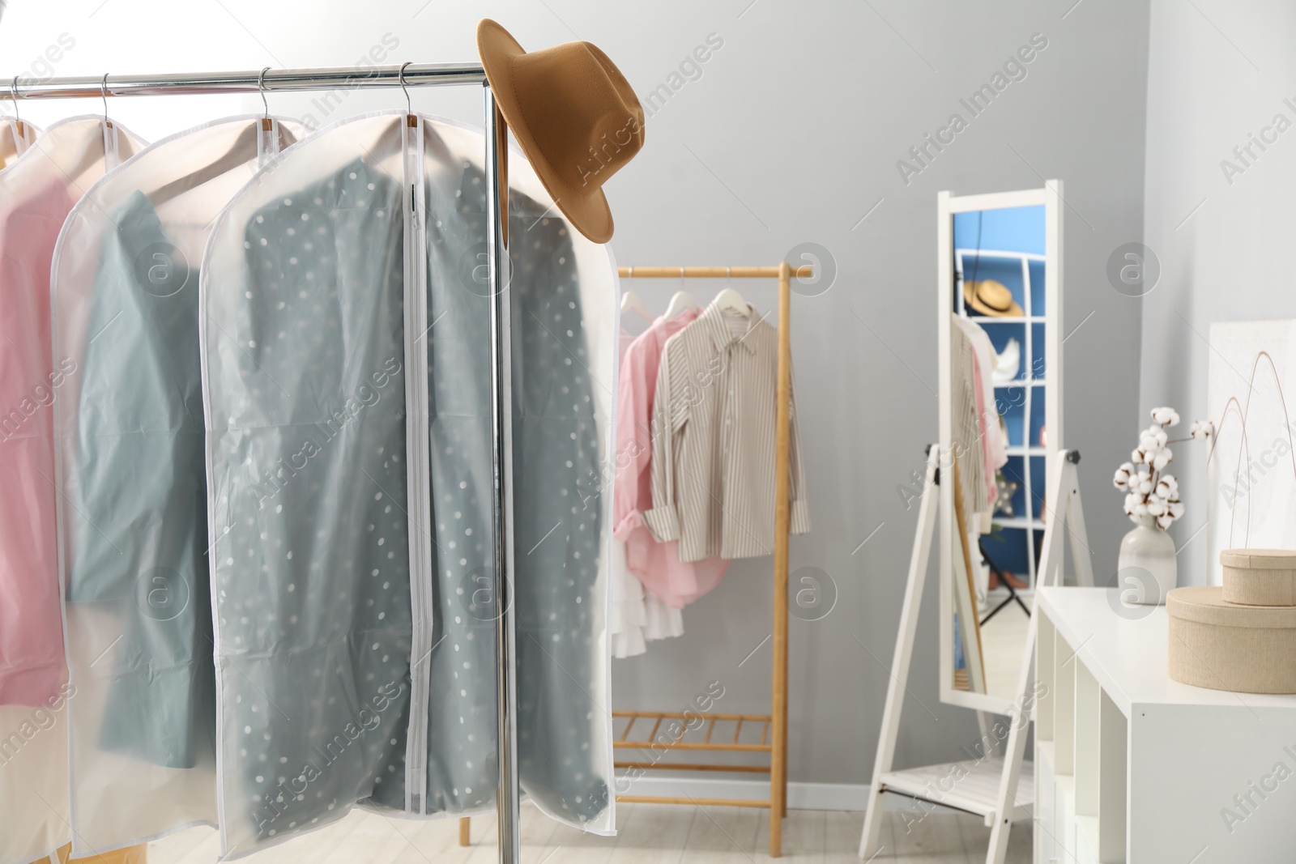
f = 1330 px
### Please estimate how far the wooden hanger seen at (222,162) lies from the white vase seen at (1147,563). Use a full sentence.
Measured in 3D, the distance from the wooden hanger seen at (222,162) to the white vase seen at (1147,563) is 6.2 feet.

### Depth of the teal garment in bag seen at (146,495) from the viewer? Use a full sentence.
The depth of the teal garment in bag seen at (146,495) is 5.9 feet.

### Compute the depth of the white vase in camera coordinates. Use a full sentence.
From the lens, the white vase is about 8.6 feet away.

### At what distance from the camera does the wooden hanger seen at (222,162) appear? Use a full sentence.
In camera coordinates, the wooden hanger seen at (222,162) has a depth of 6.1 feet.

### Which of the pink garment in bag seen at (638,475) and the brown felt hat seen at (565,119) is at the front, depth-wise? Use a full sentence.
Of the pink garment in bag seen at (638,475) and the brown felt hat seen at (565,119), the camera is closer to the brown felt hat.

